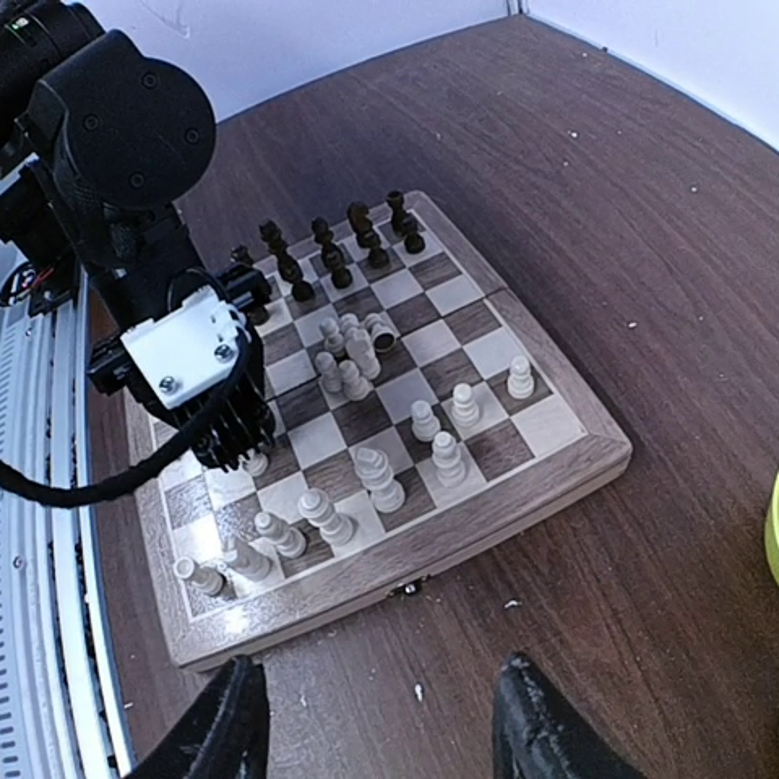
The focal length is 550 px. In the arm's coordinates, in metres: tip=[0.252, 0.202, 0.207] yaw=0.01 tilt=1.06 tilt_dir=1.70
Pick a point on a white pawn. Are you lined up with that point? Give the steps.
White pawn: at (372, 463)
Where the gripper would land if lowered straight down: (457, 715)
Gap right in the image ~ -0.035 m
Gap up in the image ~ 0.133 m
Image right, in the arm's axes = (cos(yaw), sin(yaw)) = (cos(0.01), sin(0.01)) = (1.000, 0.010)
Image up, in the arm's axes = (-sin(yaw), cos(yaw)) = (-0.010, 1.000)
Move = gap right * image right + gap up * image up = -0.035 * (1.000, 0.010) + 0.133 * (-0.010, 1.000) = (-0.036, 0.133) m
New position = tip + move = (0.252, 0.202) + (-0.036, 0.133) = (0.216, 0.335) m
Length of the move = sqrt((-0.036)**2 + 0.133**2) = 0.138 m
Lined up (within 0.02 m)? 0.138 >= 0.02, so no
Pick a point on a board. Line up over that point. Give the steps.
Board: at (539, 453)
Where the gripper would land if lowered straight down: (457, 715)
Gap right in the image ~ 0.057 m
Gap up in the image ~ 0.132 m
Image right, in the arm's axes = (cos(yaw), sin(yaw)) = (cos(0.01), sin(0.01)) = (1.000, 0.010)
Image up, in the arm's axes = (-sin(yaw), cos(yaw)) = (-0.010, 1.000)
Move = gap right * image right + gap up * image up = 0.057 * (1.000, 0.010) + 0.132 * (-0.010, 1.000) = (0.056, 0.133) m
New position = tip + move = (0.252, 0.202) + (0.056, 0.133) = (0.308, 0.335) m
Length of the move = sqrt(0.056**2 + 0.133**2) = 0.144 m
Already lined up (within 0.02 m)? 0.144 >= 0.02, so no
